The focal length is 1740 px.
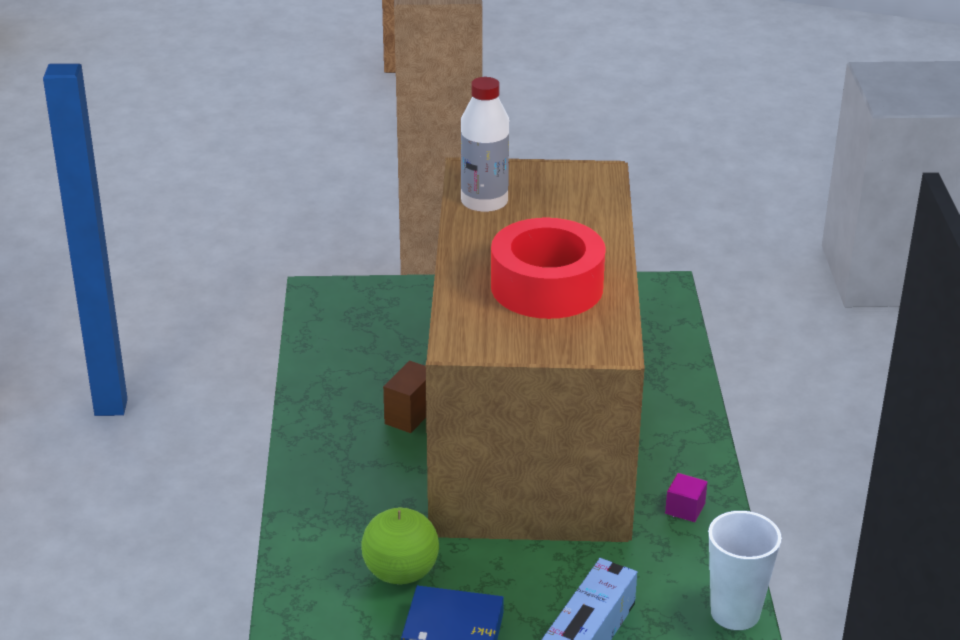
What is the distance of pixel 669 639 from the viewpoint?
1.671 meters

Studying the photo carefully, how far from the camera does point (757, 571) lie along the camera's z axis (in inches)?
64.13

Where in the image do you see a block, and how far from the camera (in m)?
(686,497), 1.796 m

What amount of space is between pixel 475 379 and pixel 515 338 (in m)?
0.063

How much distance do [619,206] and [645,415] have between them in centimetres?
24.0

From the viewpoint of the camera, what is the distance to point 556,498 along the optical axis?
1.755 meters

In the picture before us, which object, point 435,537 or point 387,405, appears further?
point 387,405

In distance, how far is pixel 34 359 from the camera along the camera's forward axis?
11.586 feet

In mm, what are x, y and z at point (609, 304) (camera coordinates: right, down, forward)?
(131, -16, 1753)

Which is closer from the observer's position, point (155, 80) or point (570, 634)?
point (570, 634)

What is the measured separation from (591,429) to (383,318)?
48.4 cm

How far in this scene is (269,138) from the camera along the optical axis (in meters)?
4.304

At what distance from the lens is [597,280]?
68.40 inches

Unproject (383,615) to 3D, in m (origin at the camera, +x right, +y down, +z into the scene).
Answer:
(-0.094, 0.289, 1.696)

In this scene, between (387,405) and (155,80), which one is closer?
(387,405)

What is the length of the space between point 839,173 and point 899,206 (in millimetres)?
203

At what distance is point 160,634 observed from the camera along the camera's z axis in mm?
2892

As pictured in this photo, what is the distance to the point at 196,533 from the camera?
122.02 inches
